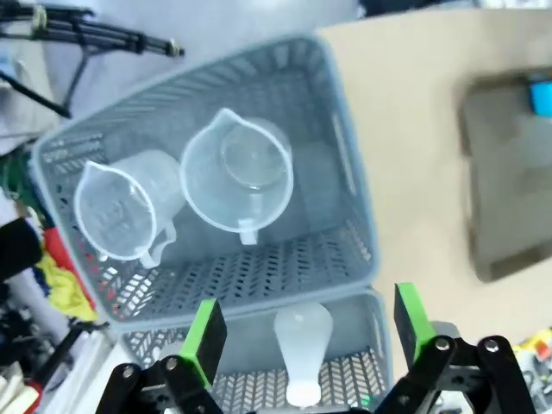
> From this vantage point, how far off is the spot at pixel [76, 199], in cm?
~27.0 cm.
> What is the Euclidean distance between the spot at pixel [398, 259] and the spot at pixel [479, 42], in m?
~0.313 m.
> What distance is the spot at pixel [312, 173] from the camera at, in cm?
~36.7 cm.
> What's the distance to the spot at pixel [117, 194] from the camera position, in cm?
~33.6 cm.
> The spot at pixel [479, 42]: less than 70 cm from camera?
Yes.
